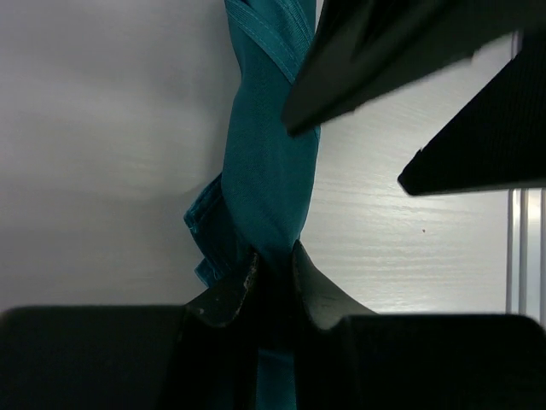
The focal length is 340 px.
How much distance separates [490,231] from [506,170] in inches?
6.43

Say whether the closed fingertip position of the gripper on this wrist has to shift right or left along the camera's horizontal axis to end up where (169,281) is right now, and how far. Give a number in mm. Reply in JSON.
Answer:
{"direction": "left", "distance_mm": 44}

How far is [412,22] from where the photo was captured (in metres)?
0.070

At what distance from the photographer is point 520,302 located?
252 millimetres

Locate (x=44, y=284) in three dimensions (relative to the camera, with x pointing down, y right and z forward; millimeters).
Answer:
(28, -84, 119)

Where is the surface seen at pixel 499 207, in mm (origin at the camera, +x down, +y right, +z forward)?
(1, 166, 247)

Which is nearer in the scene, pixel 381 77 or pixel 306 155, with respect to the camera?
pixel 381 77

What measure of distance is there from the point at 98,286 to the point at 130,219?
0.028m

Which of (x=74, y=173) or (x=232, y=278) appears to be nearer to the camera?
(x=232, y=278)

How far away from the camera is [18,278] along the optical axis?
116mm

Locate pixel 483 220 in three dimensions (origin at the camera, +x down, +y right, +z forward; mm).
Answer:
(10, 147, 238)

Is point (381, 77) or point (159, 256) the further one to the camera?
point (159, 256)

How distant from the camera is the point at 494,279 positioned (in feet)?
0.790

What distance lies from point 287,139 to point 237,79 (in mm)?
50

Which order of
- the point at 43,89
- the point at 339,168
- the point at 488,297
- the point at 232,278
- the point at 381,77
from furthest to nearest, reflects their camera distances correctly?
1. the point at 488,297
2. the point at 339,168
3. the point at 43,89
4. the point at 232,278
5. the point at 381,77

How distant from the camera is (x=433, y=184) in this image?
124mm

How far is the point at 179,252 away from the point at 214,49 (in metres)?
0.092

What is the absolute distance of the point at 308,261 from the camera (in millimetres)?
117

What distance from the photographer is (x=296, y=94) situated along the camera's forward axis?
0.101m

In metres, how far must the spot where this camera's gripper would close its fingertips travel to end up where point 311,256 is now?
0.030

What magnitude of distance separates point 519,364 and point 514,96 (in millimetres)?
106

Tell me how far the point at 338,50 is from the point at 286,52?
48mm

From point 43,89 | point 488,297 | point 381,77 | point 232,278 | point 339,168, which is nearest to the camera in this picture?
point 381,77

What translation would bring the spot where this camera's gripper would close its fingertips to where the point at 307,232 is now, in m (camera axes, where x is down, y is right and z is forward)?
(-0.005, 0.017, 0.021)

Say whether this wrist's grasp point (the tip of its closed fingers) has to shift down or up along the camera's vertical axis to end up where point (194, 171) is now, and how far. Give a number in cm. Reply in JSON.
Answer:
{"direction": "up", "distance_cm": 3.4}

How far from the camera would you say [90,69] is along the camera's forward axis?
129mm

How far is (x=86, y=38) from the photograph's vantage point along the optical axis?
128 mm
